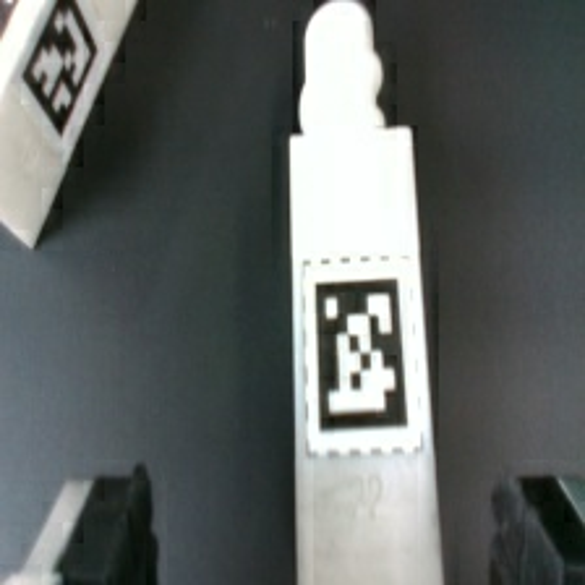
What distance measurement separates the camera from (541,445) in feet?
0.39

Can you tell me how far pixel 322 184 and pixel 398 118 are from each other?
52mm

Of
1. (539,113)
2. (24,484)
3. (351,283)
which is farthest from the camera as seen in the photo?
(539,113)

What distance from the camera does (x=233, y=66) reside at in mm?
141

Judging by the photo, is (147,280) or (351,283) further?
(147,280)

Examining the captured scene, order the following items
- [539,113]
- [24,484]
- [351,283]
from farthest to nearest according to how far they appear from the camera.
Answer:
[539,113] → [24,484] → [351,283]

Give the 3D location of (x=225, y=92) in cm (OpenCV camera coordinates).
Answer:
(-2.4, -3.7, 13.9)

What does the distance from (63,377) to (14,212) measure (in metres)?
0.03

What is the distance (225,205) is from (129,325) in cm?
3.6

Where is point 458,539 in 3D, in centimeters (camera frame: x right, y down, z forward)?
(4.5, 3.9, 11.5)

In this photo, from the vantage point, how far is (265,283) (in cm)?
12.8

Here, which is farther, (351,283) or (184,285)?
(184,285)

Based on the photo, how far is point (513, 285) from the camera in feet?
0.42

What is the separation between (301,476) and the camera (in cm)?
8.7

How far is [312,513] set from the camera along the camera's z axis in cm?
8.5

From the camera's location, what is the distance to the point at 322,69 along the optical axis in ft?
0.36

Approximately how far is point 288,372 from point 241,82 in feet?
0.19

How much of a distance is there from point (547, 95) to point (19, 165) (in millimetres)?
165

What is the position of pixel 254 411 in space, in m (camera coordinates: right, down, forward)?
(-0.012, 0.020, 0.121)

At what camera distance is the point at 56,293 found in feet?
0.42

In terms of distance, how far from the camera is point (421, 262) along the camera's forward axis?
129 millimetres

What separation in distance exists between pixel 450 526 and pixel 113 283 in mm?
107
